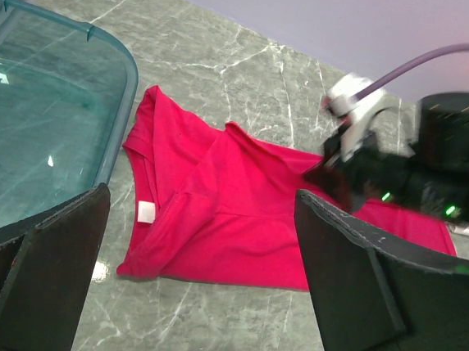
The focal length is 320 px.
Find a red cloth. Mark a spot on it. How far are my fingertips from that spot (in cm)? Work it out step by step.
Where the fingertips would meet: at (200, 194), depth: about 14.9 cm
Red cloth: at (220, 186), depth: about 44.4 cm
Forward = object depth - fingertip depth = 44.4 - 14.9 = 29.5 cm
Right of the fingertips: about 1.6 cm
Down from the fingertips: about 2.4 cm
Total distance = sqrt(forward^2 + right^2 + down^2) = sqrt(29.5^2 + 1.6^2 + 2.4^2) = 29.6 cm
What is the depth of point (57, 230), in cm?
10.1
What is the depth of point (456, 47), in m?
0.641
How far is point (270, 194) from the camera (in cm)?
47.0
